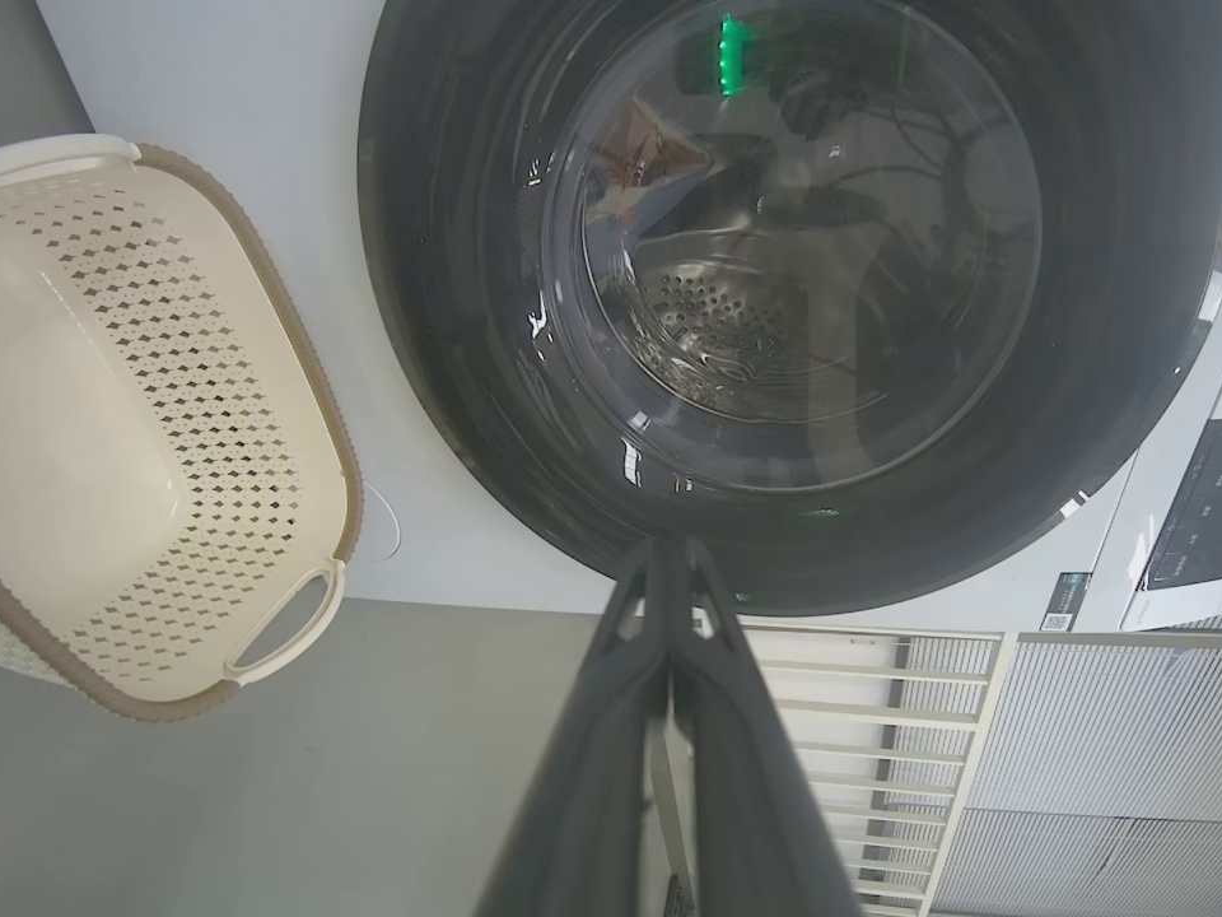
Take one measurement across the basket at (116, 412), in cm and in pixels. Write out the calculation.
Actual size ≈ 27.3 cm
Edge pixels: (116, 139), (116, 711)
Size in the image = 711 − 139 = 572 px
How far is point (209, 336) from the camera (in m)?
0.386
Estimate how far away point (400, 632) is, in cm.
68.7
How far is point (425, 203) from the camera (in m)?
0.320
